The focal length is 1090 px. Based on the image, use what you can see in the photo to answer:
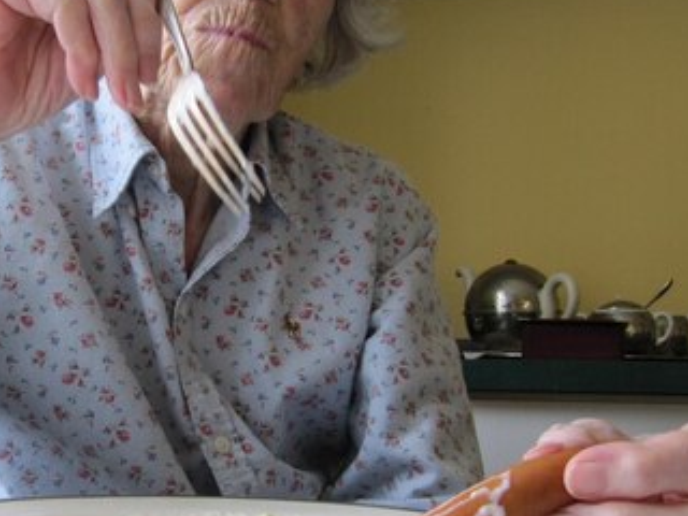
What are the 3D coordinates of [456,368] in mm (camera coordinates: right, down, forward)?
(115, 114, 1148)

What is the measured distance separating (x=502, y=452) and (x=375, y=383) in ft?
2.08

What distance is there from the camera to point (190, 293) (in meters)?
1.01

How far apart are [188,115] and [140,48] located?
11 cm

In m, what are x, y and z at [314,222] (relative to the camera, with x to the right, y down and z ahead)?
(-0.03, -0.04, 1.13)

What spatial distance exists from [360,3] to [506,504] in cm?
94

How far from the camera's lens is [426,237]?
3.93 feet

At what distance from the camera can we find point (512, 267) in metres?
2.08

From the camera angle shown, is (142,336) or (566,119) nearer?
(142,336)

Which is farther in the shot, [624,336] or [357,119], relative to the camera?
[357,119]

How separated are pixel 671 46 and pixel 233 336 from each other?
1.57m

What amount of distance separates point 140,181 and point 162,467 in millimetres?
258

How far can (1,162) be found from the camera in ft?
3.05

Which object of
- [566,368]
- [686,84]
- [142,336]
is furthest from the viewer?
[686,84]

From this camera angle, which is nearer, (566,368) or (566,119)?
(566,368)

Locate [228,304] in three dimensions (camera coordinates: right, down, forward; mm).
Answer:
(-109, 44, 1030)

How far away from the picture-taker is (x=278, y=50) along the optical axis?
3.52 ft

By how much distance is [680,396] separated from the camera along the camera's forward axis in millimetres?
1599

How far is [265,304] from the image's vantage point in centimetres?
103

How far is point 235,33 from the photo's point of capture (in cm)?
102

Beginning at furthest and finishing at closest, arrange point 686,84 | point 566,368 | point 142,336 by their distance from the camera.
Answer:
1. point 686,84
2. point 566,368
3. point 142,336

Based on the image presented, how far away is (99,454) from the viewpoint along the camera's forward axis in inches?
36.4

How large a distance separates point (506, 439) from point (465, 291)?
0.66 m
